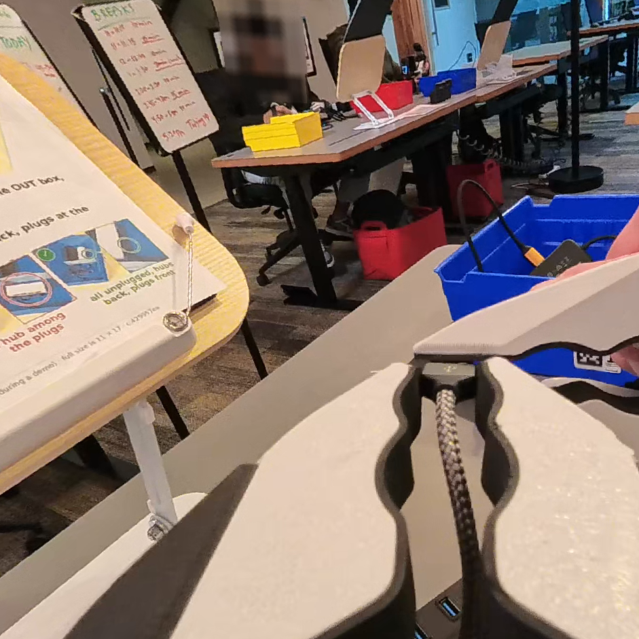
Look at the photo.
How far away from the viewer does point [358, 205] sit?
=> 119.4 inches
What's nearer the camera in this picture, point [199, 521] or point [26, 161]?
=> point [199, 521]
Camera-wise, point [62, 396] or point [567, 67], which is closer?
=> point [62, 396]
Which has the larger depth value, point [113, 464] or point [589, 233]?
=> point [113, 464]
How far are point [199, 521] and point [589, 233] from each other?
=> 23.5 inches
